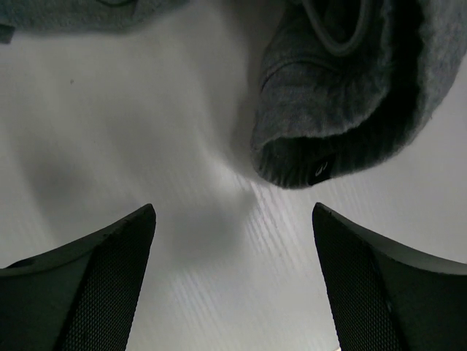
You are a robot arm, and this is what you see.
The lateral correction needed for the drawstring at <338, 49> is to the right.
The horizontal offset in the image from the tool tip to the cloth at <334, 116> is 48 mm to the right.
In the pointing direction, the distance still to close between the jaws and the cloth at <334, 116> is 22 mm.
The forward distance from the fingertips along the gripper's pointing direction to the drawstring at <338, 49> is 55 mm.
